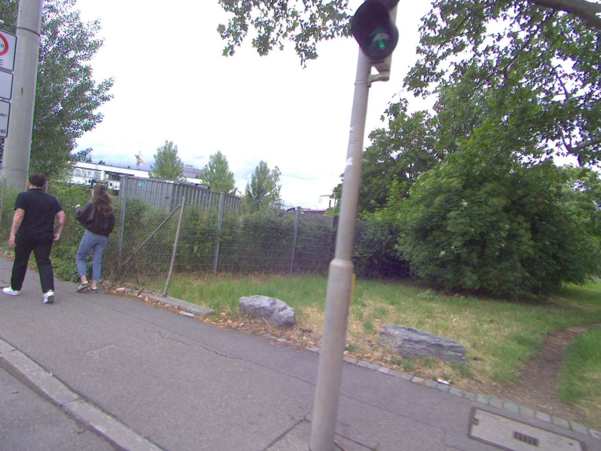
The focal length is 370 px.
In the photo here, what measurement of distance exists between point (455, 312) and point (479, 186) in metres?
5.06

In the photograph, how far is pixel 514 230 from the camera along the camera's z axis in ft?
35.0

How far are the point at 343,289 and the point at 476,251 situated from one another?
159 inches

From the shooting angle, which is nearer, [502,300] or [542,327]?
[542,327]

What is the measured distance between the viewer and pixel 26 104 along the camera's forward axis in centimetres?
1047

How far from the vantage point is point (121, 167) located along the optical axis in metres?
59.2

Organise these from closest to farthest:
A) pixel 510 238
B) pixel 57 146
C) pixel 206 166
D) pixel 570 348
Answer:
pixel 570 348 → pixel 510 238 → pixel 57 146 → pixel 206 166

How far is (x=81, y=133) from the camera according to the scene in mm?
15448

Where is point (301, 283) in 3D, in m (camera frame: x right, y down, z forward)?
(0.03, 1.39, 9.14)

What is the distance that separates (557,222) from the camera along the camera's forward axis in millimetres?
11310

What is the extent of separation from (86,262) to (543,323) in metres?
8.73

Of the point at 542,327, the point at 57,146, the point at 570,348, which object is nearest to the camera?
the point at 570,348

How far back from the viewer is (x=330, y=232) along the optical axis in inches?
467

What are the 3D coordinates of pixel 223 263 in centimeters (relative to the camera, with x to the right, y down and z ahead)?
(-193, 91, 923)

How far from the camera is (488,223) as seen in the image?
33.4 ft

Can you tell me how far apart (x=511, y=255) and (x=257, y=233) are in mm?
7190

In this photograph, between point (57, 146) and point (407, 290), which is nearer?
point (407, 290)

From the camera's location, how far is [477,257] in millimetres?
10657

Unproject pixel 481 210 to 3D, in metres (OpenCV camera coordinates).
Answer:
(5.00, -0.39, 10.34)

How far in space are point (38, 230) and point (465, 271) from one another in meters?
9.97

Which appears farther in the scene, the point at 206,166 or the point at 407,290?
the point at 206,166

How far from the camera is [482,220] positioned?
10.2m

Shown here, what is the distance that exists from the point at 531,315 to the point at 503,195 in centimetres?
375
